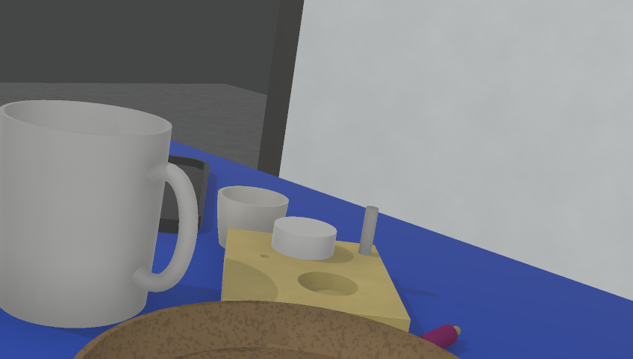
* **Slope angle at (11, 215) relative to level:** 88°
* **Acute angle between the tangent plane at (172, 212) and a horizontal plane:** 0°
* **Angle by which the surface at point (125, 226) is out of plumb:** 2°
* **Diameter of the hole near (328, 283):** 1.5 inches
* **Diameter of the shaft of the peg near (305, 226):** 1.7 inches
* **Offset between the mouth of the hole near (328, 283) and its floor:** 0.4 inches
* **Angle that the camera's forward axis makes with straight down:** 77°
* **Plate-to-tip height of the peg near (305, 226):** 0.6 inches
